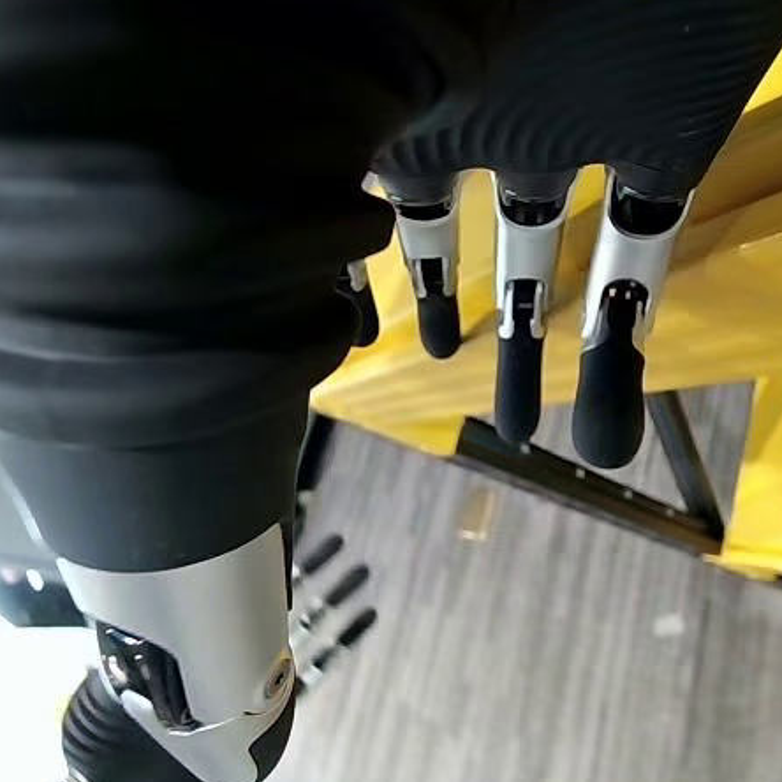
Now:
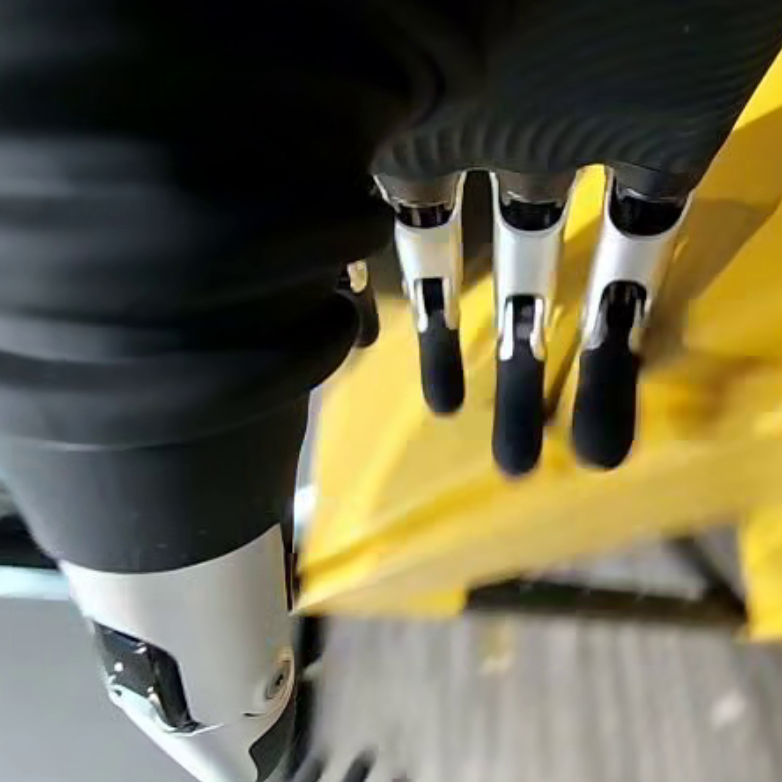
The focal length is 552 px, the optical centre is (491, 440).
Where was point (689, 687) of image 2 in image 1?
[641, 597]
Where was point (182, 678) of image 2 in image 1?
on the gripper
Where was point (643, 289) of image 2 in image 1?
on the gripper
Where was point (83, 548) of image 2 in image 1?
on the gripper
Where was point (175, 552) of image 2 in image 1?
on the gripper
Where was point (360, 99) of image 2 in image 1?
on the gripper
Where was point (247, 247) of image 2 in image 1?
on the gripper
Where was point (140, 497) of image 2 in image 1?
on the gripper
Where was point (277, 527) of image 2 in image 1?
on the gripper
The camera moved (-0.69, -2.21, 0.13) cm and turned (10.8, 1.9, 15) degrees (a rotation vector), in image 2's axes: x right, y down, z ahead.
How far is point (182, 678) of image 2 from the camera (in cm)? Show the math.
In image 1: it moves with the camera, so can't triangulate
Depth by eye ≈ 8.2 cm
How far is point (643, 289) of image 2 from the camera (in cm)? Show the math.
In image 1: it moves with the camera, so can't triangulate
Depth by eye ≈ 11.0 cm
